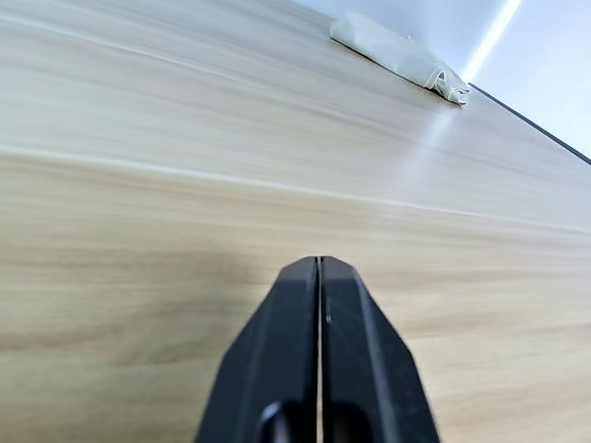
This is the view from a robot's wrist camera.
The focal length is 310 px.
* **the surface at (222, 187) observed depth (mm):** 157
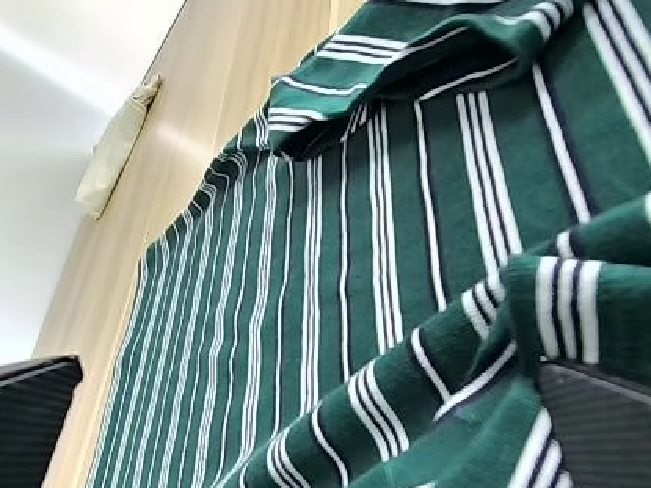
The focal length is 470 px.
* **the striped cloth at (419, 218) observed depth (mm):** 157
